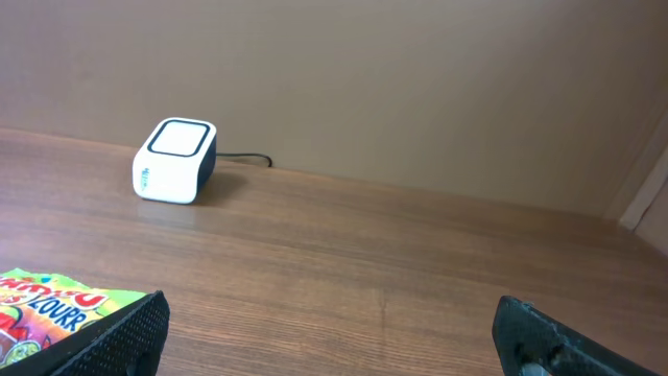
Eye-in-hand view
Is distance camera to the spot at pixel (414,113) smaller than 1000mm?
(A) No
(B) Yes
(B) Yes
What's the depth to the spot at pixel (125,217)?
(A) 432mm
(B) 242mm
(A) 432mm
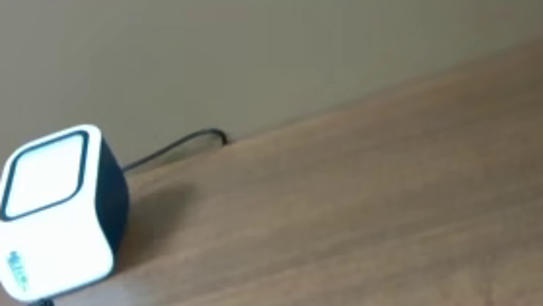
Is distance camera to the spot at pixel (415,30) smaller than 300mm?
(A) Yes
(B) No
(B) No
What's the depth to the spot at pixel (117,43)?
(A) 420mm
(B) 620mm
(B) 620mm
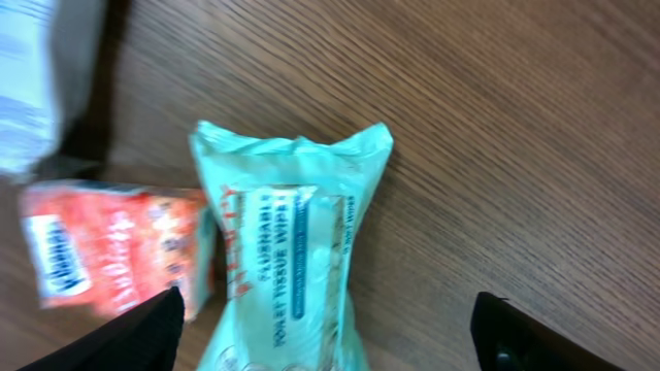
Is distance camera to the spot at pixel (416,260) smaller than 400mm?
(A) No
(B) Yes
(B) Yes
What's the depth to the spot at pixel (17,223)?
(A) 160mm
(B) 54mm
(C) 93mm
(A) 160mm
